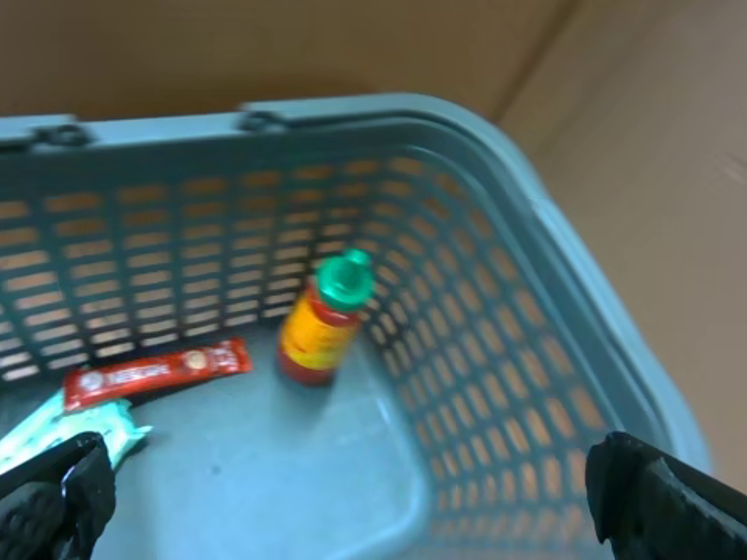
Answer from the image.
The off-center distance of the green cap from the gripper centerline is 0.4 inches to the left.
For the fingertips to be even with the red packet, the arm must advance 11.1 inches.
The Euclidean distance from the gripper fingertips to the grey basket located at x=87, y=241 is 10.7 inches.
Measured sideways from the fingers, the position of the red packet is 5.9 inches to the left.
